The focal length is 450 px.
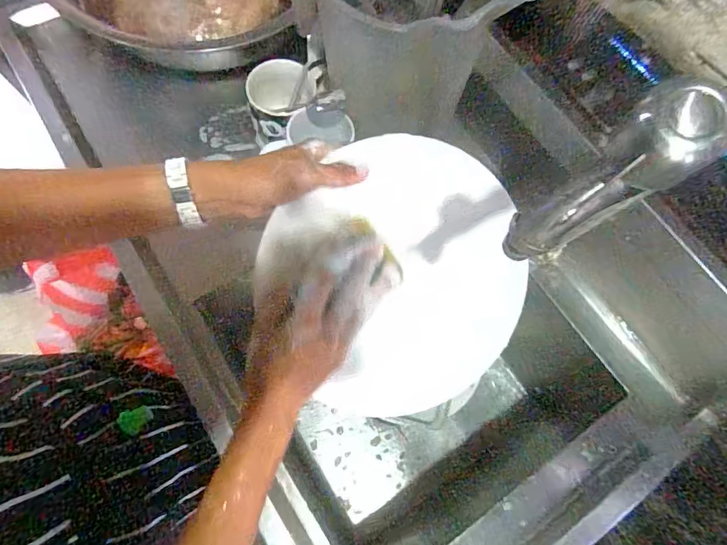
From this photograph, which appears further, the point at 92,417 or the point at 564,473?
the point at 564,473

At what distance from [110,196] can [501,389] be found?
0.653 meters

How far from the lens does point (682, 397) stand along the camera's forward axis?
545 millimetres

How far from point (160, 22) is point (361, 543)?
0.790 m

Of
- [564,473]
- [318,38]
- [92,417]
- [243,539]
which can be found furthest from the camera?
[318,38]

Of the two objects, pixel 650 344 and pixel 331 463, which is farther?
pixel 331 463

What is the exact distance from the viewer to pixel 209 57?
57.9 centimetres

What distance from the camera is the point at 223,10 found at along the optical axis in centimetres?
60.2

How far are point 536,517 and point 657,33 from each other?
0.482 metres

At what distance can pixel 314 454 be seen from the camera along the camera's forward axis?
2.403 ft

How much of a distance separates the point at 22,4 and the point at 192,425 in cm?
66.8

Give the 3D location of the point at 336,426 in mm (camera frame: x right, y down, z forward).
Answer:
(-44, 253, 749)

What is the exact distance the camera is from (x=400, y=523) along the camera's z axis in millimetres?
691

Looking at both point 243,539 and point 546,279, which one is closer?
point 243,539

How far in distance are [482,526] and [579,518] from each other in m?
0.104

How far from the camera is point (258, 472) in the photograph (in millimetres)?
357

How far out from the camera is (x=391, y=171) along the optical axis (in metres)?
0.408

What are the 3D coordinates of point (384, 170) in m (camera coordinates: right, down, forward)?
(0.019, -0.091, 0.405)

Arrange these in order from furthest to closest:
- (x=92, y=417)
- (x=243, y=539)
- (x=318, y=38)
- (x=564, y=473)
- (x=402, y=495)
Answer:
1. (x=402, y=495)
2. (x=318, y=38)
3. (x=564, y=473)
4. (x=92, y=417)
5. (x=243, y=539)

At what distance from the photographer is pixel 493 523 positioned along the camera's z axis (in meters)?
0.489

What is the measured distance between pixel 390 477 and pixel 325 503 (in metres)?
0.110

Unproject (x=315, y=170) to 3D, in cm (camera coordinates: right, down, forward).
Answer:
(-3.9, -8.2, 36.6)

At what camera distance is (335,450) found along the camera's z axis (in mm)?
739
